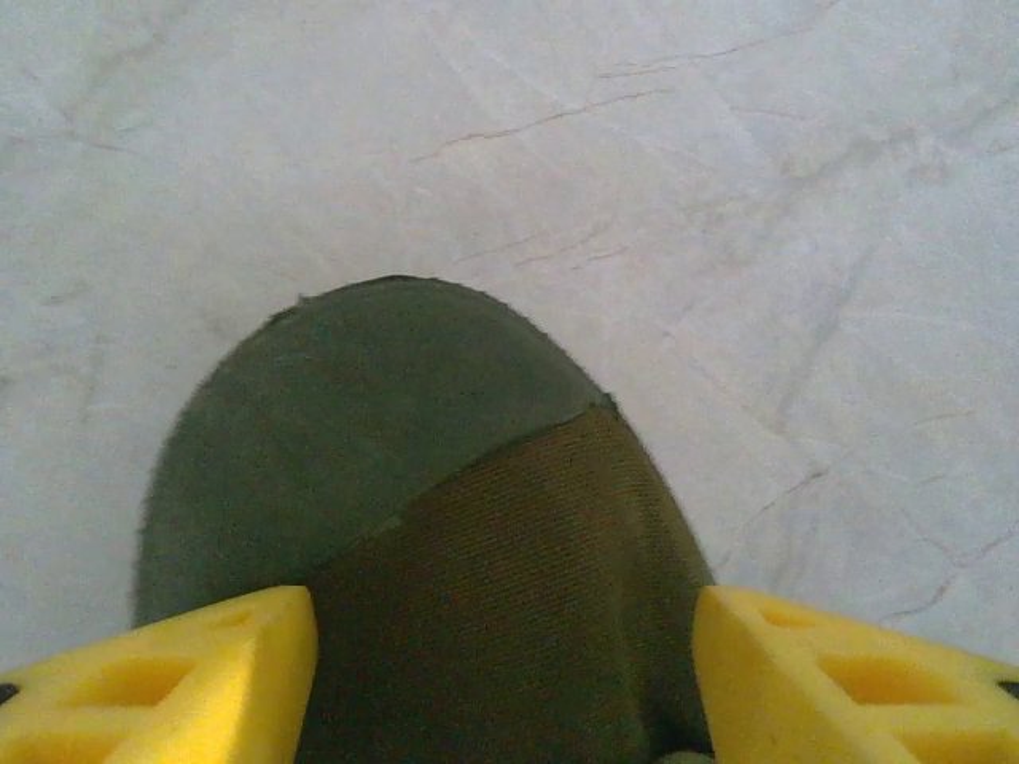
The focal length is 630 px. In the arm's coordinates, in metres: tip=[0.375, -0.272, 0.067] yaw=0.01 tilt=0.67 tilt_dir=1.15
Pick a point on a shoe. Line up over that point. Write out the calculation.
Shoe: at (432, 479)
Where the gripper would land: (505, 620)
Offset right in the image ~ -0.011 m
Offset up in the image ~ 0.021 m
Image right, in the arm's axes = (cos(yaw), sin(yaw)) = (cos(0.01), sin(0.01)) = (1.000, 0.010)
Image up, in the arm's axes = (-sin(yaw), cos(yaw)) = (-0.010, 1.000)
Move = offset right * image right + offset up * image up = -0.011 * (1.000, 0.010) + 0.021 * (-0.010, 1.000) = (-0.011, 0.021) m
Goal = tip + move = (0.375, -0.272) + (-0.011, 0.021) = (0.364, -0.251) m
Distance to move = sqrt((-0.011)**2 + 0.021**2) = 0.024 m
Lined up before moving (within 0.02 m)? 0.024 >= 0.02, so no
